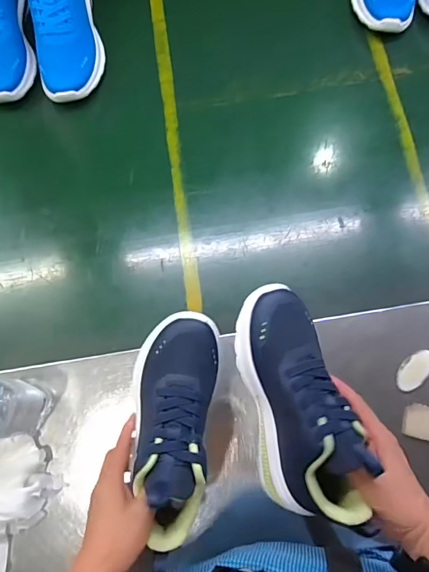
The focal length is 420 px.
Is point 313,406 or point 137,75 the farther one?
point 137,75

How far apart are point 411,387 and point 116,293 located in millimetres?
405

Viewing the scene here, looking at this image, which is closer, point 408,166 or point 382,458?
point 382,458

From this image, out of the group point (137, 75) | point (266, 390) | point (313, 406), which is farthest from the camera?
point (137, 75)

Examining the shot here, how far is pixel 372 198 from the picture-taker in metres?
0.625

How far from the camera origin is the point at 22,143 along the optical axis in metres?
0.641

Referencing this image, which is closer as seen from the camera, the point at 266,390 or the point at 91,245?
the point at 266,390

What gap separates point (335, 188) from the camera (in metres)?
0.629

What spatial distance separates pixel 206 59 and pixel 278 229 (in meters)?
0.307

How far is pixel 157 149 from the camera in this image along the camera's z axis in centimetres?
64.4

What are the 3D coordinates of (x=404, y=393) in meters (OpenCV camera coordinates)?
(0.233, 0.132, 0.531)

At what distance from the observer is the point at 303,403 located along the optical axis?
35.7 cm

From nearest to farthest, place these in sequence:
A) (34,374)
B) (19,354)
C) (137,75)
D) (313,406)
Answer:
(313,406)
(34,374)
(19,354)
(137,75)

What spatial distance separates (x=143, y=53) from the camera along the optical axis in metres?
0.686

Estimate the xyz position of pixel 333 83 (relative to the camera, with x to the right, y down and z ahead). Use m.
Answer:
(0.188, -0.321, 0.674)

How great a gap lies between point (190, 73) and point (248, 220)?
0.267 metres

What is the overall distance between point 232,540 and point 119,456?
20.2 cm

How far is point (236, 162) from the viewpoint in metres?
0.631

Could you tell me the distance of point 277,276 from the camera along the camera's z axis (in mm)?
596

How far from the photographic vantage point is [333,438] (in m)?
0.340

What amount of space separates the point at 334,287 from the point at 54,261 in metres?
0.400

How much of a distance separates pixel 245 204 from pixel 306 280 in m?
0.142

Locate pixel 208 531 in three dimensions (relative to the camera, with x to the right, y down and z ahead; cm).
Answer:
(-0.8, 28.8, 50.1)
